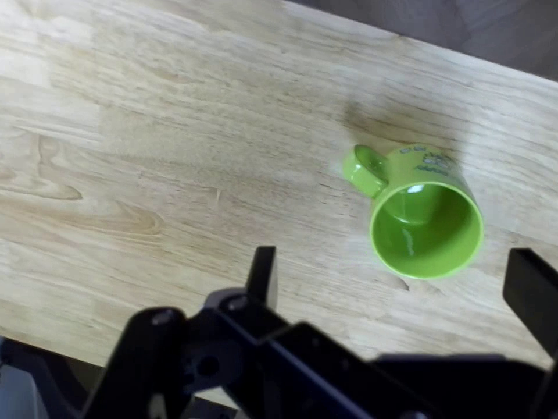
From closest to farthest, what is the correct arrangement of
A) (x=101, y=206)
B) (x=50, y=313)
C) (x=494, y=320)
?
(x=494, y=320), (x=101, y=206), (x=50, y=313)

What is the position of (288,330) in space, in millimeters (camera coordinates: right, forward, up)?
(2, 97, -27)

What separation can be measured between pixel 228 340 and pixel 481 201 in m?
0.35

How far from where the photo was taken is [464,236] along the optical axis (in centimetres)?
33.5

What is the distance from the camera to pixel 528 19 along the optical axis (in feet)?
3.14

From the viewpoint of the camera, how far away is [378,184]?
32.2 cm

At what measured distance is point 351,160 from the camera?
0.34 m

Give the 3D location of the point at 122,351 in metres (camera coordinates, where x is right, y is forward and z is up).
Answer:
(-0.035, 0.098, -0.032)

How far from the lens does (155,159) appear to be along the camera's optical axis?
0.45 metres

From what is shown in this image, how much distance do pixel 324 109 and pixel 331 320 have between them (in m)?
0.24

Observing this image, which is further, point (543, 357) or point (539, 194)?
point (543, 357)

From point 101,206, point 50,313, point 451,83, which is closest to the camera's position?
point 451,83

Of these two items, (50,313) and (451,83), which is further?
(50,313)

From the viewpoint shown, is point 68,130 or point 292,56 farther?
point 68,130

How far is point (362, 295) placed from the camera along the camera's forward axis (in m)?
0.47

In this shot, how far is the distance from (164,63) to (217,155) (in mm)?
96

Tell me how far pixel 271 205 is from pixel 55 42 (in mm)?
252

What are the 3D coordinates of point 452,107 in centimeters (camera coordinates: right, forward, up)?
(15.2, 36.2, 8.9)

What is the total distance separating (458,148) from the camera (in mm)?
376

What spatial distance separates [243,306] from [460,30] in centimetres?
109.5

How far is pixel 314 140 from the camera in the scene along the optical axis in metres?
0.40

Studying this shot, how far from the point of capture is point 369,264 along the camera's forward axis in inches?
17.65

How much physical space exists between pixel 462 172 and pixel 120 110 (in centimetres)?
33.4
